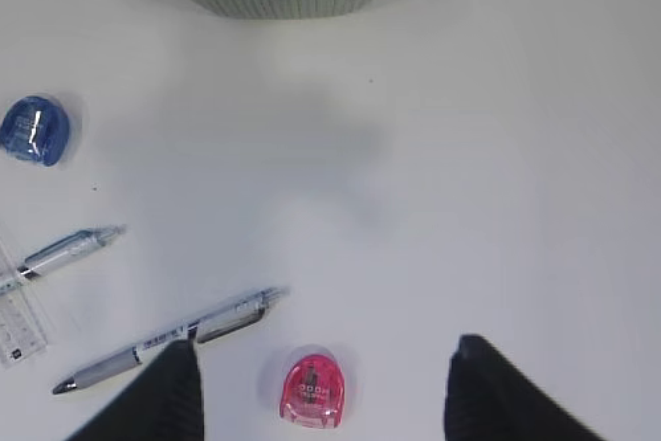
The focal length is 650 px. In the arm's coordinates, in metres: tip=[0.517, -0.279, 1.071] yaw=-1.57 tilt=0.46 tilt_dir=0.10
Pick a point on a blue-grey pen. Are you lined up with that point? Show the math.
Blue-grey pen: pixel (241, 311)
Going straight down, the gripper lands at: (332, 276)
Offset right in the picture ≈ -0.056 m
Offset up in the picture ≈ -0.021 m
Picture right, in the arm's axes = (cos(yaw), sin(yaw)) = (cos(-1.57), sin(-1.57)) = (0.001, -1.000)
Picture up, in the arm's axes = (-sin(yaw), cos(yaw)) = (1.000, 0.001)
Move = offset right × picture right + offset up × picture up = -0.056 × (0.001, -1.000) + (-0.021) × (1.000, 0.001) = (-0.021, 0.056) m
Target = tip + move = (0.517, -0.279) + (-0.021, 0.056) = (0.496, -0.223) m
Distance to move = √((-0.021)² + 0.056²) = 0.060 m
Lined up (within 0.02 m)? 0.060 ≥ 0.02, so no
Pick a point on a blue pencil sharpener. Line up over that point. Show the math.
Blue pencil sharpener: pixel (33, 133)
Going straight down, the gripper lands at: (332, 276)
Offset right in the picture ≈ -0.184 m
Offset up in the picture ≈ 0.088 m
Picture right, in the arm's axes = (cos(yaw), sin(yaw)) = (cos(-1.57), sin(-1.57)) = (0.001, -1.000)
Picture up, in the arm's axes = (-sin(yaw), cos(yaw)) = (1.000, 0.001)
Move = offset right × picture right + offset up × picture up = -0.184 × (0.001, -1.000) + 0.088 × (1.000, 0.001) = (0.088, 0.184) m
Target = tip + move = (0.517, -0.279) + (0.088, 0.184) = (0.605, -0.095) m
Distance to move = √(0.088² + 0.184²) = 0.204 m
Lined up before moving (within 0.02 m)? 0.204 ≥ 0.02, so no
